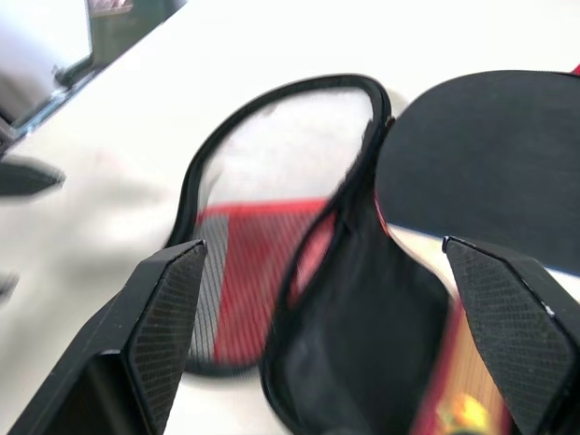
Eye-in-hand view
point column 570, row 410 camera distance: 6.3 centimeters
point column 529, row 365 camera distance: 7.1 centimeters
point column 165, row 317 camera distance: 7.4 centimeters
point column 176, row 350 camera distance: 7.9 centimeters
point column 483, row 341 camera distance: 8.7 centimeters
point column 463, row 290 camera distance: 9.7 centimeters
